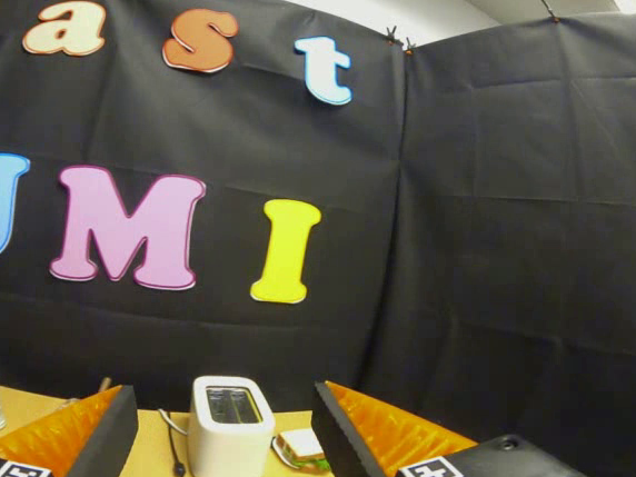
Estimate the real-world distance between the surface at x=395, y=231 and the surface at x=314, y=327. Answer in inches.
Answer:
18.0 inches
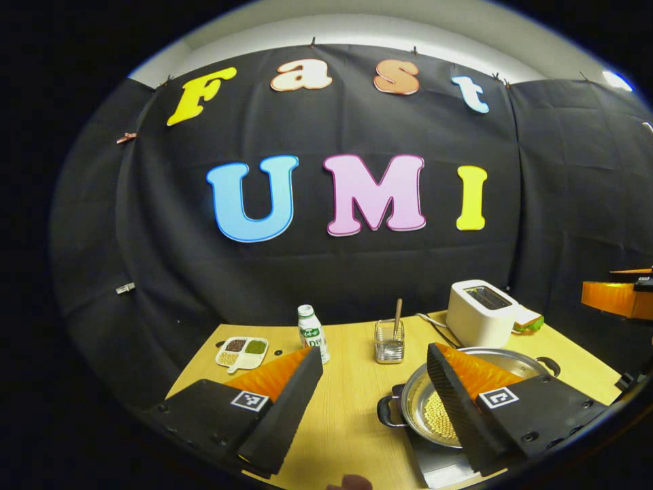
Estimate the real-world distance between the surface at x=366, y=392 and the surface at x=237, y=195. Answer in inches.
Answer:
29.7 inches
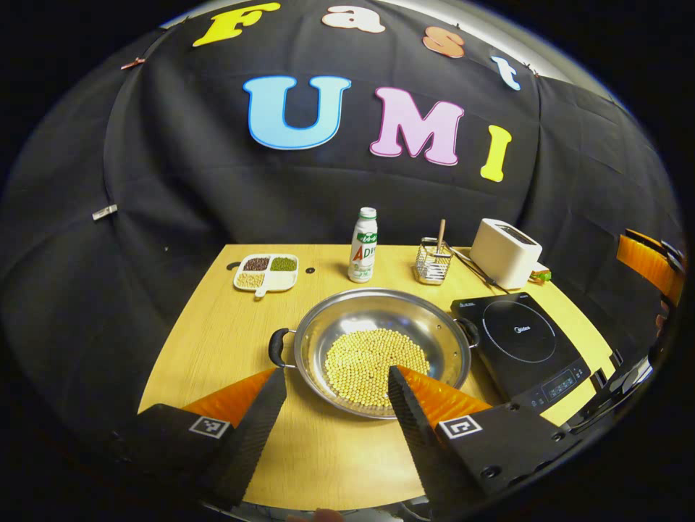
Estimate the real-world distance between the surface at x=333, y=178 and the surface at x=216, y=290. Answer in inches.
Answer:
20.2 inches
